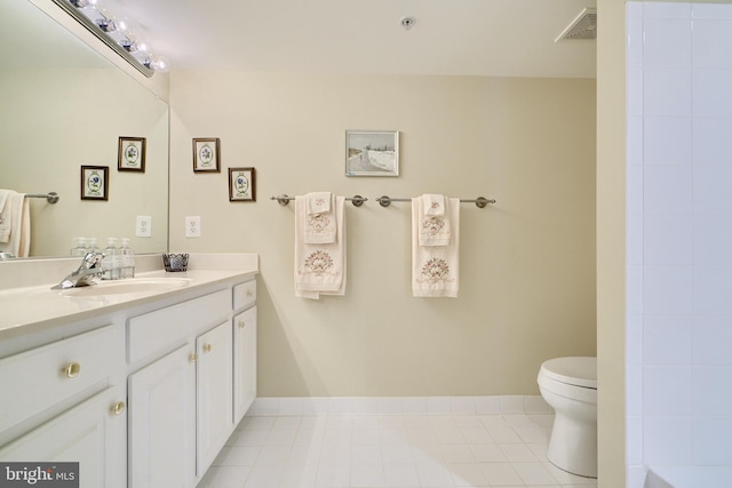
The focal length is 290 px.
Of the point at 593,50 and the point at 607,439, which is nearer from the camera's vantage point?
the point at 607,439

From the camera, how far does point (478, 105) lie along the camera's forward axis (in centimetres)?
186

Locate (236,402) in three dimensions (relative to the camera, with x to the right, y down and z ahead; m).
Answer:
(-0.65, 0.79, 1.46)

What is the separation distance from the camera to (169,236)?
1812 mm

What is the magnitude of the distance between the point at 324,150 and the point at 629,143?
1441 millimetres

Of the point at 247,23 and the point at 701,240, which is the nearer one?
the point at 701,240

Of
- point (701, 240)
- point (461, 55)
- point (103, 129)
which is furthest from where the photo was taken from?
point (461, 55)

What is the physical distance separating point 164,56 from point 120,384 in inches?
69.8

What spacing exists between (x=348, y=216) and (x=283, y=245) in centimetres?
44

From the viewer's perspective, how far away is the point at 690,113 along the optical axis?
3.21 ft

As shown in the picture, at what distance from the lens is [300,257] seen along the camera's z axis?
68.8 inches

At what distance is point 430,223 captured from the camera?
175 cm

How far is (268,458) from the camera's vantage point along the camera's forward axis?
1419mm

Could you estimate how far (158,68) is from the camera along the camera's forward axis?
5.19ft

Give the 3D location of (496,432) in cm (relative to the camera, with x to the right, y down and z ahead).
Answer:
(74, 106, 165)

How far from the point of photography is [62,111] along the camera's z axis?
1212 millimetres

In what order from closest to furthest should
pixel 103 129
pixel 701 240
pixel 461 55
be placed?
pixel 701 240 < pixel 103 129 < pixel 461 55

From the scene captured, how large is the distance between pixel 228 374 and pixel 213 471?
426 mm

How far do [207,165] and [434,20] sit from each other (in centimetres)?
149

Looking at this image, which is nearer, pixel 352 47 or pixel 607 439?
pixel 607 439

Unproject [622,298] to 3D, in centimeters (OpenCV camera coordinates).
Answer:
(85, 18, 98)

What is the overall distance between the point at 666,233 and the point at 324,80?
5.94ft

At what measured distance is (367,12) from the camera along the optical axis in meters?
1.37
